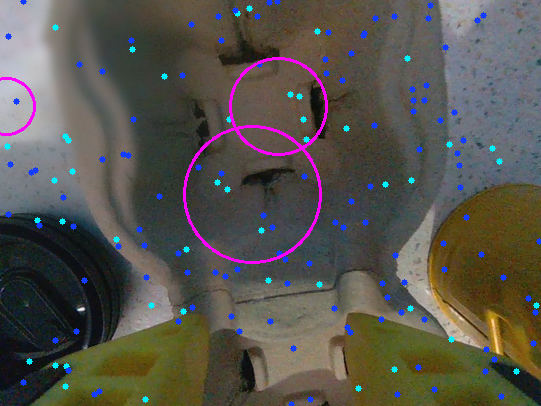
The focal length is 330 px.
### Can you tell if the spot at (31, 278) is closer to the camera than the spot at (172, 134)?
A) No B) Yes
A

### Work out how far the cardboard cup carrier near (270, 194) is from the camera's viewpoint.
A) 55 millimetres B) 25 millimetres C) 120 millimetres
C

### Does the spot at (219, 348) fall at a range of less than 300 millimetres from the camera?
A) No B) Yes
B

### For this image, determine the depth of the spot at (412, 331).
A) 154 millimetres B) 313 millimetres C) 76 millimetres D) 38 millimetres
C

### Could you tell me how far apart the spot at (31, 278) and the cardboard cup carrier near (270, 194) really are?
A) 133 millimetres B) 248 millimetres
A

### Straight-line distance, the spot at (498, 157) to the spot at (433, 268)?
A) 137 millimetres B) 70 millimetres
B

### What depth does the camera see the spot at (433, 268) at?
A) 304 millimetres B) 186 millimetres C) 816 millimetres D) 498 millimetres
B

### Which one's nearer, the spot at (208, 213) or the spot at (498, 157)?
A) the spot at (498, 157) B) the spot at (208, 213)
B

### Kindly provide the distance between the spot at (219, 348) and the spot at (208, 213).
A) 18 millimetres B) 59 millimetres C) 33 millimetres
B

